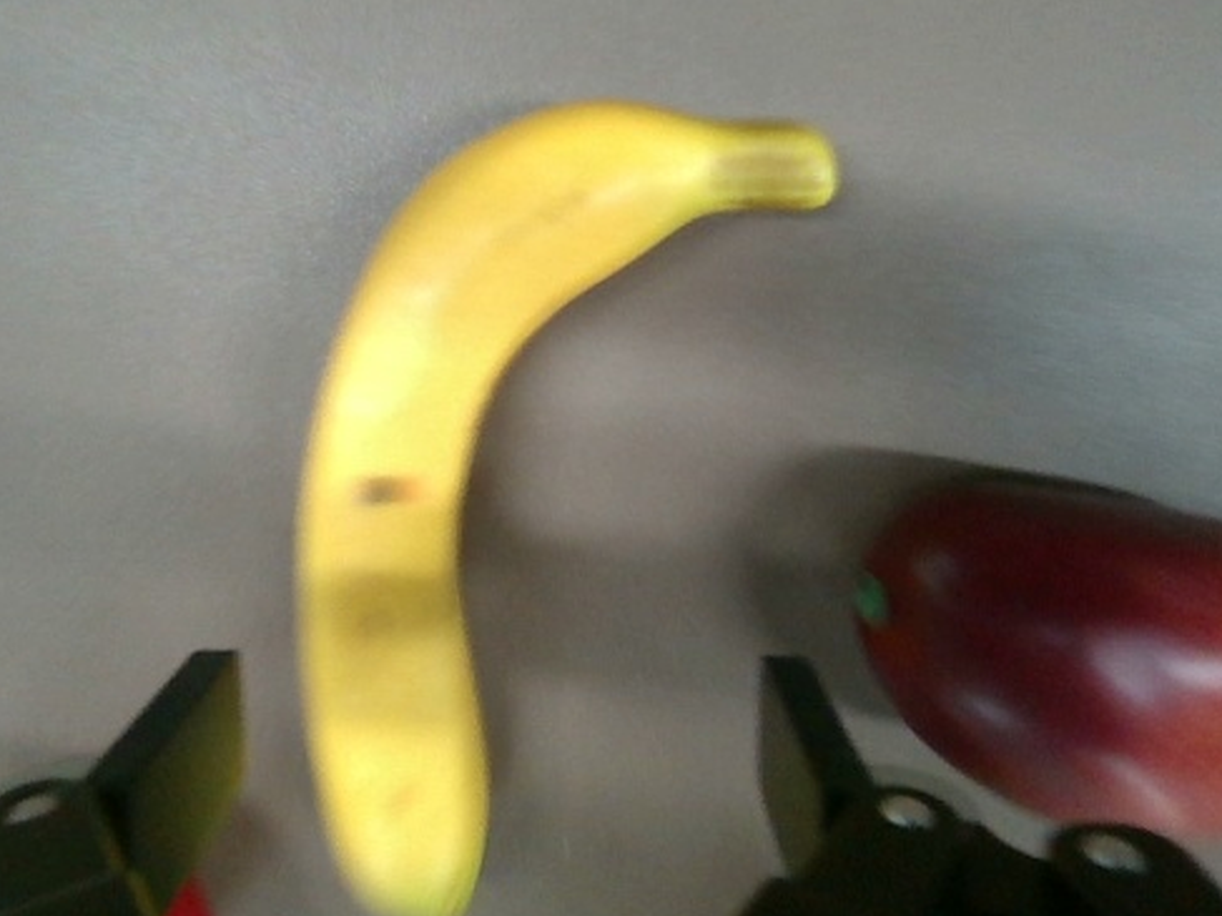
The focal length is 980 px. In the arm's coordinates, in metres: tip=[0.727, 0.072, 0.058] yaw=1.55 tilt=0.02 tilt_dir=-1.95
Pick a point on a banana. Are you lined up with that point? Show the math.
Banana: at (415, 560)
Spot straight below the gripper: (522, 591)
Offset right in the image ≈ -0.018 m
Offset up in the image ≈ 0.019 m
Image right, in the arm's axes = (cos(yaw), sin(yaw)) = (cos(1.55), sin(1.55)) = (0.021, 1.000)
Image up, in the arm's axes = (-sin(yaw), cos(yaw)) = (-1.000, 0.021)
Move = offset right × image right + offset up × image up = -0.018 × (0.021, 1.000) + 0.019 × (-1.000, 0.021) = (-0.019, -0.018) m
New position = tip + move = (0.727, 0.072) + (-0.019, -0.018) = (0.708, 0.054) m
Distance to move = √((-0.019)² + (-0.018)²) = 0.026 m
Lined up (within 0.02 m)? 0.026 ≥ 0.02, so no
